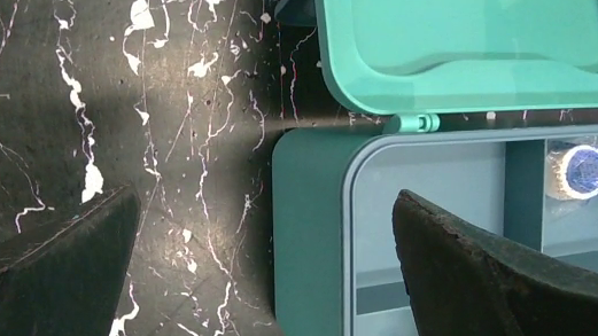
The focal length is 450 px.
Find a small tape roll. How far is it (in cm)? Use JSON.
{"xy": [579, 171], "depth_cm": 23.3}
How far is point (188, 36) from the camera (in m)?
0.286
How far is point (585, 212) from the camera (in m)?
0.250
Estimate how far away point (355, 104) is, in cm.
19.3
